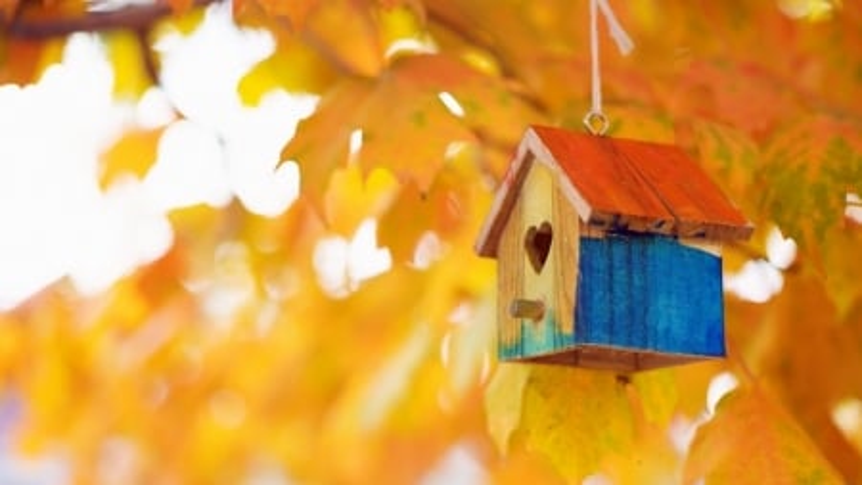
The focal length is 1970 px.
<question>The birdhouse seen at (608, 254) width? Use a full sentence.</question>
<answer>The breadth of the birdhouse seen at (608, 254) is about 8.1cm.</answer>
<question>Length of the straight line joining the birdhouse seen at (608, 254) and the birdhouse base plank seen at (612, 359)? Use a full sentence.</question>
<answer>The distance of the birdhouse seen at (608, 254) from the birdhouse base plank seen at (612, 359) is about 6.6cm.</answer>
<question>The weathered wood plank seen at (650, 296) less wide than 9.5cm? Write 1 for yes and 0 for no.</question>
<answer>1</answer>
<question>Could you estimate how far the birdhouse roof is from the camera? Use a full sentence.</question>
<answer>From the lens, the birdhouse roof is about 63.7cm away.</answer>
